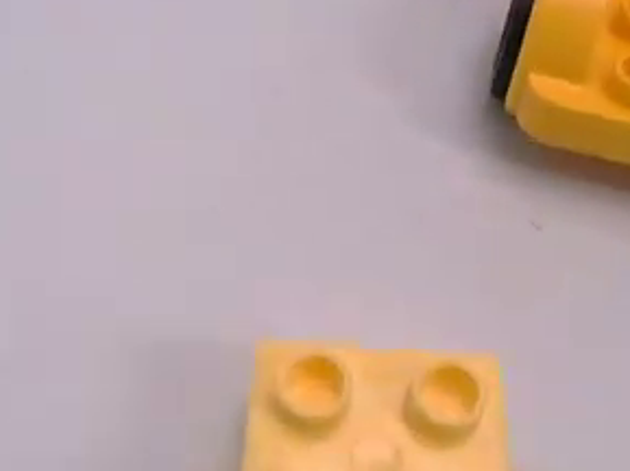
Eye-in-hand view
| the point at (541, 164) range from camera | 0.156 m. |
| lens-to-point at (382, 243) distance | 0.143 m. |
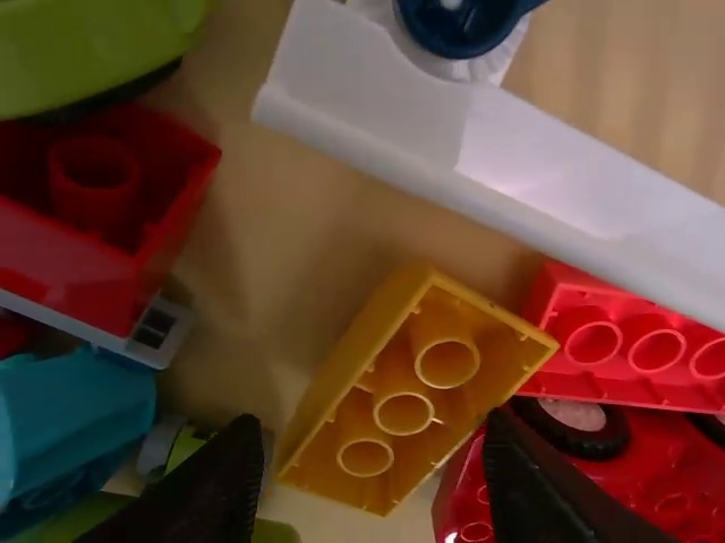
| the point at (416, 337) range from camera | 0.089 m. |
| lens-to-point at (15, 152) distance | 0.071 m. |
